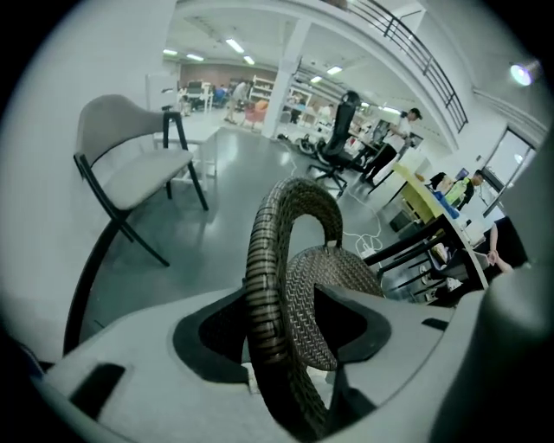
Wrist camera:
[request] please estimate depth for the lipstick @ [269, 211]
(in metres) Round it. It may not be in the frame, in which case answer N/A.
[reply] N/A
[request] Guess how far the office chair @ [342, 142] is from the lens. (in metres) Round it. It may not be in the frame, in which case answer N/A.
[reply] 1.2
